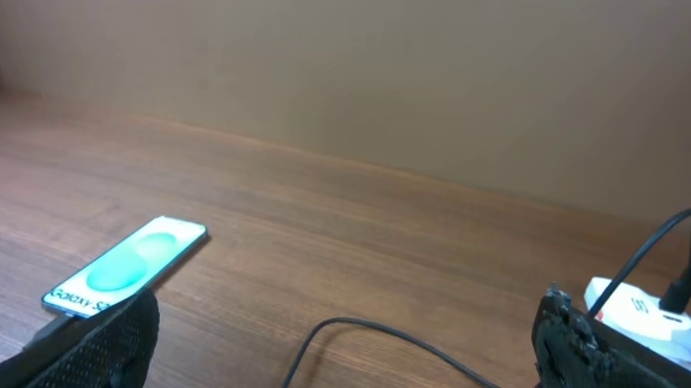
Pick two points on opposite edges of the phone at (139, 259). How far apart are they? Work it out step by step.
Physical size ~ 14.4 cm
Opposite edges: (64, 312), (192, 223)
Size in the image = sqrt((192 - 64)**2 + (312 - 223)**2) = 156 px
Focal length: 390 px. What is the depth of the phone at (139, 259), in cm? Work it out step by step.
Distance from the camera = focal length * physical size / size in the image = 390 * 14.4 / 156 = 36.0 cm
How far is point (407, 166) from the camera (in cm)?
64.6
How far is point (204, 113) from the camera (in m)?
0.73
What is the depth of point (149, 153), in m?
0.61
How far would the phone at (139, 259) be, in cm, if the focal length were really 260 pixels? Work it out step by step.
Distance from the camera = focal length * physical size / size in the image = 260 * 14.4 / 156 = 24.0 cm
